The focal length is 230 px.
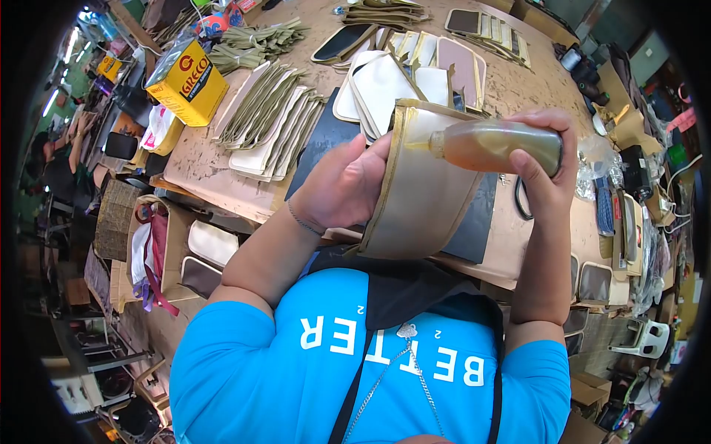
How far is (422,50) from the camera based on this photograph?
0.461 meters

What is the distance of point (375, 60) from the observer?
1.379ft

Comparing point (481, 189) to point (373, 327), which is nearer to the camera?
point (373, 327)

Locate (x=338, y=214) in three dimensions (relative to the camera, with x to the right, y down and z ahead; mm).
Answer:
(-26, -5, 257)

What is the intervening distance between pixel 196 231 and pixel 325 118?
0.574 m

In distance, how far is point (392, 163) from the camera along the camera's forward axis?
228 millimetres

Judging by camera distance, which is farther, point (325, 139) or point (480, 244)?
point (325, 139)

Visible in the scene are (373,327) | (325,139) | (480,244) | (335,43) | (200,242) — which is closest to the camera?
(373,327)

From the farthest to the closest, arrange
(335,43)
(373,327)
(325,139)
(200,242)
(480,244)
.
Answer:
(200,242)
(335,43)
(325,139)
(480,244)
(373,327)

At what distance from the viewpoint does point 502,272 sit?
39.9cm

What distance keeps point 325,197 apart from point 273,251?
0.104 metres

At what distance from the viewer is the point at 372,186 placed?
24.3cm

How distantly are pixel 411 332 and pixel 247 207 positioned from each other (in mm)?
417

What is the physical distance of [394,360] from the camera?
7.65 inches

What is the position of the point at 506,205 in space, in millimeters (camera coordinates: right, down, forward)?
(318, -31, 429)

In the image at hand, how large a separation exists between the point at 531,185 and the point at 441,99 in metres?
0.348

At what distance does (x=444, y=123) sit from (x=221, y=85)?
638 millimetres

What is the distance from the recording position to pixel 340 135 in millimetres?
447

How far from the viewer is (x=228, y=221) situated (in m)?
1.228

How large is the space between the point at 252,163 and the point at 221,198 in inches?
5.49

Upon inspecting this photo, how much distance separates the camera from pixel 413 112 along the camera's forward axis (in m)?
0.208

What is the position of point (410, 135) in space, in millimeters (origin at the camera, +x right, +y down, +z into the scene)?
(49, -83, 213)
